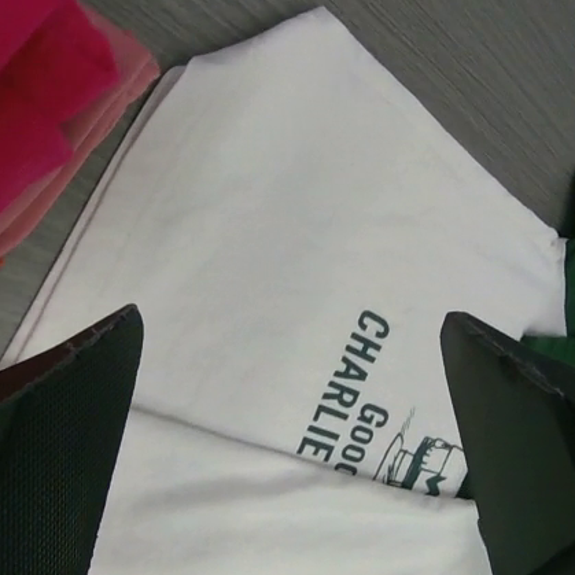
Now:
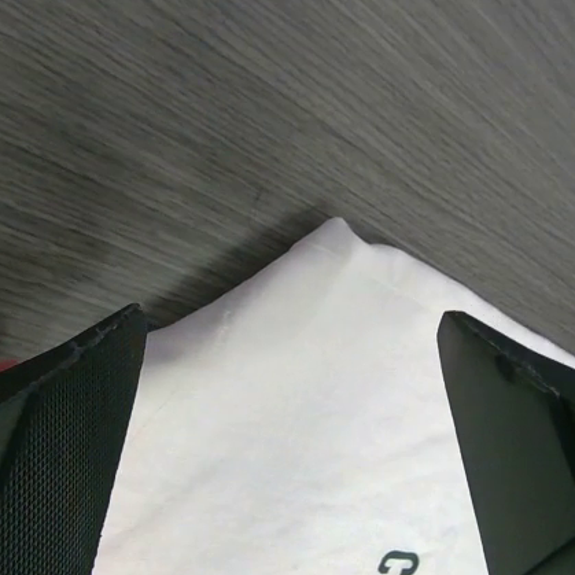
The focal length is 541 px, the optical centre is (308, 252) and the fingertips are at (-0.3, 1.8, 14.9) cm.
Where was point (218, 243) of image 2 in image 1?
[243, 9]
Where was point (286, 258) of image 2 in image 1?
[286, 31]
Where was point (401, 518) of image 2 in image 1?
[374, 283]
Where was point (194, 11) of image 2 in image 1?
out of view
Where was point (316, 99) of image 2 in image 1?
out of view
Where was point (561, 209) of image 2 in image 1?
[477, 57]
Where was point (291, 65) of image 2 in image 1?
out of view
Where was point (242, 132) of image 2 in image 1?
out of view
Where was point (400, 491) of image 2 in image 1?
[373, 259]
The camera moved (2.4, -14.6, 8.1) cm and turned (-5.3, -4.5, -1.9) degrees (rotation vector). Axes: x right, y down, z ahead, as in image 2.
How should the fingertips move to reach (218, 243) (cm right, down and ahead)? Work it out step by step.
In image 1: (243, 9)
Lens distortion: small
Without the rotation = (243, 9) rotated by (5.3, 4.5, 1.9) degrees = (293, -54)
Disparity in y = -54 − 243 = -297 px
Pixels from centre = -54 − 252 = -306 px
Depth = (focal length × move down − pixels from centre × move ahead) / disparity = (541 × (-14.6) − (-306) × 8.1) / (-297) = (-7898.6 − (-2478.6)) / (-297) = -5420 / (-297) = 18.2 cm
Right of the camera = (x − centre x) × depth / focal length = (218 − 308) × 18.2 / 541 = -3.0 cm
Down from the camera = (y − centre y) × depth / focal length = (243 − 252) × 18.2 / 541 = -0.3 cm
From the fingertips = (right, down, depth) − fingertips = (-3.0, -0.3, 18.2) − (-0.3, 1.8, 14.9) = (-2.7, -2.1, 3.3) cm
Between the fingers? no
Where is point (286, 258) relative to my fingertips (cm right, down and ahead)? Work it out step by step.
In image 1: (286, 31)
Lens distortion: small
Without the rotation = (286, 31) rotated by (5.3, 4.5, 1.9) degrees = (337, -30)
Disparity in y = -30 − 258 = -288 px
Pixels from centre = -30 − 252 = -282 px
Depth = (focal length × move down − pixels from centre × move ahead) / disparity = (541 × (-14.6) − (-282) × 8.1) / (-288) = (-7898.6 − (-2284.2)) / (-288) = -5614.4 / (-288) = 19.5 cm
Right of the camera = (x − centre x) × depth / focal length = (286 − 308) × 19.5 / 541 = -0.8 cm
Down from the camera = (y − centre y) × depth / focal length = (258 − 252) × 19.5 / 541 = 0.2 cm
From the fingertips = (right, down, depth) − fingertips = (-0.8, 0.2, 19.5) − (-0.3, 1.8, 14.9) = (-0.5, -1.6, 4.6) cm
Between the fingers? no
